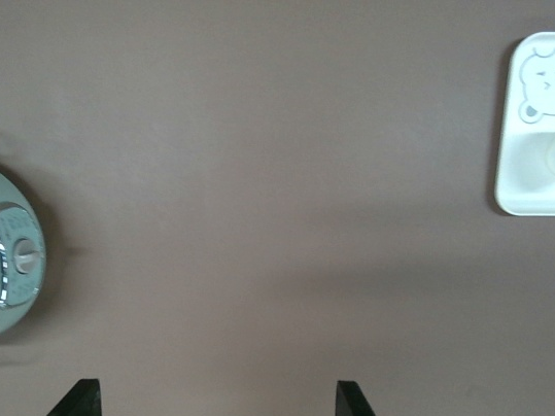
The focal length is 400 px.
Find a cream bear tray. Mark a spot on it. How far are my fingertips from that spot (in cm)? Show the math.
Where the fingertips would meet: pixel (218, 402), depth ≈ 16.4 cm
Cream bear tray: pixel (533, 157), depth ≈ 51.1 cm
Forward = object depth - fingertip depth = 51.1 - 16.4 = 34.7 cm
Right of the fingertips ≈ 38.6 cm
Down from the fingertips ≈ -18.5 cm
Total distance = √(forward² + right² + down²) = √(34.7² + 38.6² + (-18.5)²) = 55.1 cm
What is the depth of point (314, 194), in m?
0.525
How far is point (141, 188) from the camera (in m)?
0.526
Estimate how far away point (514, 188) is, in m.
0.518
